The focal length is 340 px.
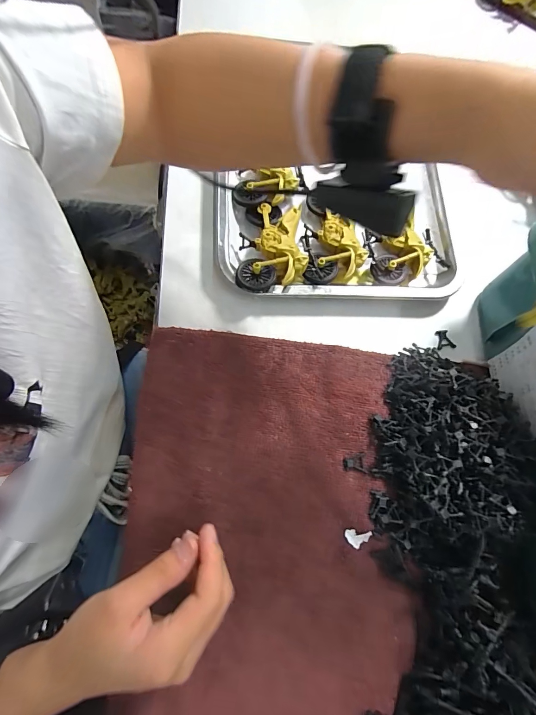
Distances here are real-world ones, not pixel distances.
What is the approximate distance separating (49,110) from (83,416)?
226mm

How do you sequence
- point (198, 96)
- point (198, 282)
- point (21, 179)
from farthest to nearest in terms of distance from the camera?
point (198, 282) → point (198, 96) → point (21, 179)

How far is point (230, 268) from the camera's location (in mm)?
348

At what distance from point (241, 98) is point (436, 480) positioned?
1.017 feet

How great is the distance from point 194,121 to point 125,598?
0.299 metres

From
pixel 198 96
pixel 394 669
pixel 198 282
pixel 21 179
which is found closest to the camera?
pixel 21 179

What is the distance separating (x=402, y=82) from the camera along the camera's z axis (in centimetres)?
18.8

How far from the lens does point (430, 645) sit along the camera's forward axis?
25.6cm

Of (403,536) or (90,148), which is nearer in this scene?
(90,148)

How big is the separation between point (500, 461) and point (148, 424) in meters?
0.298

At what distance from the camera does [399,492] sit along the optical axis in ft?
0.959

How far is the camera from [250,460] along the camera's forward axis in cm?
29.7

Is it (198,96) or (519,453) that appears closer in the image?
(198,96)

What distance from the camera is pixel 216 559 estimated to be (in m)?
0.204

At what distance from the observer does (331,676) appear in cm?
24.6

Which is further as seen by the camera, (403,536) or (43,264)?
(403,536)

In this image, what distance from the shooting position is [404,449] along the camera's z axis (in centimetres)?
30.1

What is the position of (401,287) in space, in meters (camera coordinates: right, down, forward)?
(0.136, -0.068, 0.356)

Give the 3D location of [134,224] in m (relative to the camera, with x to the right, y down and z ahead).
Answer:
(-0.349, -0.341, 0.936)

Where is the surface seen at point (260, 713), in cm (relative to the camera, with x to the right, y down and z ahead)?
(-0.6, 26.7, 23.3)

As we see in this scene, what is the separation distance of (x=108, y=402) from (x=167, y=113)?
247mm

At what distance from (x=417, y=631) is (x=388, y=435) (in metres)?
0.162

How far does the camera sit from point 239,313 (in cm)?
35.1
